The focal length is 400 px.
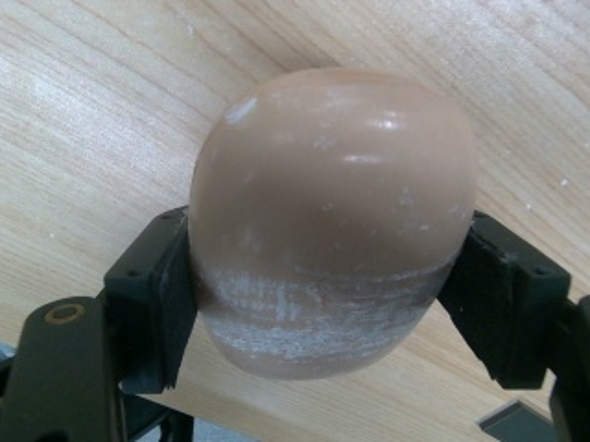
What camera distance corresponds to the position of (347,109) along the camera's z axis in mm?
65

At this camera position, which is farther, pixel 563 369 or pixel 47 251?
pixel 47 251

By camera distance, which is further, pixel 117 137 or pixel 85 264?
pixel 85 264

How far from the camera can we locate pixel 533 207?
0.114 meters

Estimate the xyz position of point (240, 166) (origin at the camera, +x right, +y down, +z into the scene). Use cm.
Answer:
(-0.9, -0.9, 6.8)

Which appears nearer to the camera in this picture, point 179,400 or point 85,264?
point 85,264

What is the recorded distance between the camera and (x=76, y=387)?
52 millimetres

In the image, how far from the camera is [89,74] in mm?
97

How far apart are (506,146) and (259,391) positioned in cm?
12.3

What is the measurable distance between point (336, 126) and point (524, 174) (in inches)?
2.83

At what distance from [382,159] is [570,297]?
0.347ft

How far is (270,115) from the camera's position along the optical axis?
0.066 metres

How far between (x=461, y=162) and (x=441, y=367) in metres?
0.104

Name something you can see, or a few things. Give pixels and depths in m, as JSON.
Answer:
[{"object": "rounded brown soap bar", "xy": [330, 185], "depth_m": 0.067}]

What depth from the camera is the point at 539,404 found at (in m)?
0.161

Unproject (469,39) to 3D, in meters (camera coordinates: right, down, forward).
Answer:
(0.040, -0.042, 0.092)

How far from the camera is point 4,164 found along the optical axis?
0.110 meters

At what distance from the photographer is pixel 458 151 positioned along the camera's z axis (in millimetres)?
72
